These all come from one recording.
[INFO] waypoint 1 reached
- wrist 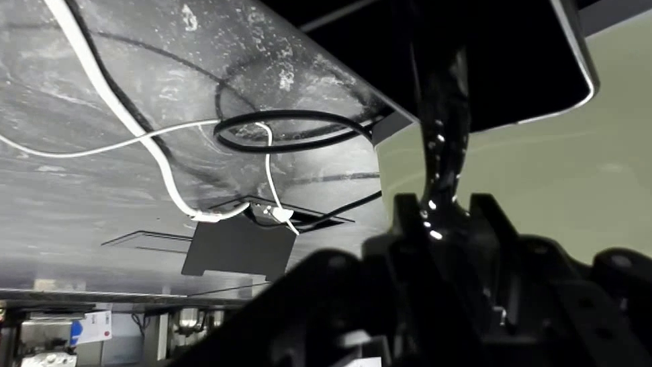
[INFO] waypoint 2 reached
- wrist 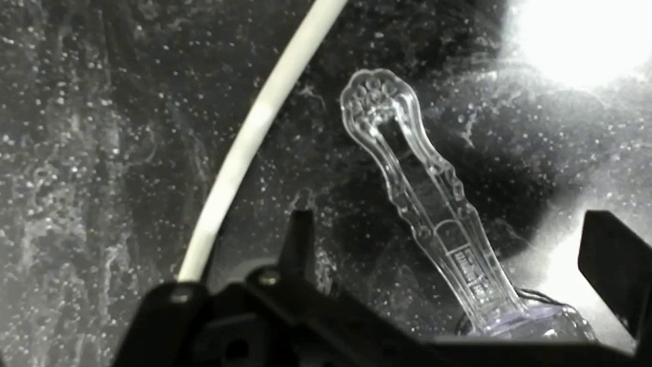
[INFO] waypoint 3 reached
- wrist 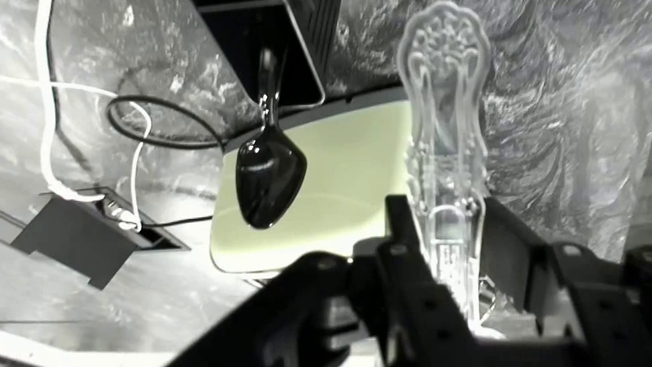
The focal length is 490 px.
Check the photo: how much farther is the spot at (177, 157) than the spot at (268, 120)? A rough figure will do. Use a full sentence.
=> The depth offset of the spot at (177, 157) relative to the spot at (268, 120) is 11in.
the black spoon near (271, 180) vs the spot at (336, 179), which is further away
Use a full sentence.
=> Between the black spoon near (271, 180) and the spot at (336, 179), the more distant from the lens is the spot at (336, 179).
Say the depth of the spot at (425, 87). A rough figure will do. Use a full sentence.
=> The image puts the spot at (425, 87) at a depth of 6in.
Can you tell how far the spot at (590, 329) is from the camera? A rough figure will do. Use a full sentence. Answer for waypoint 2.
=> The distance between the lens and the spot at (590, 329) is 8in.
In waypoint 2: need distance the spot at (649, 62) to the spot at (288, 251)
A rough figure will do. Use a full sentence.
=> The actual distance between the spot at (649, 62) and the spot at (288, 251) is close to 5in.
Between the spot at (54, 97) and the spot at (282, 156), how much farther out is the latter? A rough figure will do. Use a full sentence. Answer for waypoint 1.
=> The additional distance from the camera to the spot at (282, 156), beyond the spot at (54, 97), is 5in.
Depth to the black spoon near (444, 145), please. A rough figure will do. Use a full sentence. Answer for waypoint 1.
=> From the look of it, the black spoon near (444, 145) is 6in from the camera.
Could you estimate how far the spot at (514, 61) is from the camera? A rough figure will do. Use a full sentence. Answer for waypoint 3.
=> The camera sees the spot at (514, 61) at a depth of 18in.
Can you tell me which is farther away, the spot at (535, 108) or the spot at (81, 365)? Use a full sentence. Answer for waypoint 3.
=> Depth comparison of the spot at (535, 108) and the spot at (81, 365): the farther is the spot at (81, 365).
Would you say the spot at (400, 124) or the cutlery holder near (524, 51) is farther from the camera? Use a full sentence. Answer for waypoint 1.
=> Looking at the spot at (400, 124) and the cutlery holder near (524, 51), the one further back is the spot at (400, 124).
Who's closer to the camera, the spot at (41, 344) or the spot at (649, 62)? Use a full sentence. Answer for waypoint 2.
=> Between the spot at (41, 344) and the spot at (649, 62), the lens is nearest to the spot at (649, 62).
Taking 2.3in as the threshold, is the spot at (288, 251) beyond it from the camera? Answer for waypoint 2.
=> yes
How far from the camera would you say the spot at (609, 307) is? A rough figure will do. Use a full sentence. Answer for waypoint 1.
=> The distance from the camera to the spot at (609, 307) is 4in.
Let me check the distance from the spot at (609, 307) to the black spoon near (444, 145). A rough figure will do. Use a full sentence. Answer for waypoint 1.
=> The Euclidean distance from the spot at (609, 307) to the black spoon near (444, 145) measures 3in.
